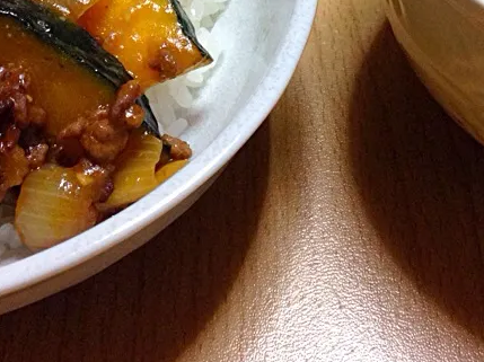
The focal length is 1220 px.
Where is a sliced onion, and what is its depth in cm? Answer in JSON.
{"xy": [53, 206], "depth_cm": 24.4}
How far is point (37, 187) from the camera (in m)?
0.249
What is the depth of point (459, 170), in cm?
27.4
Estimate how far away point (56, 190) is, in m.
0.246
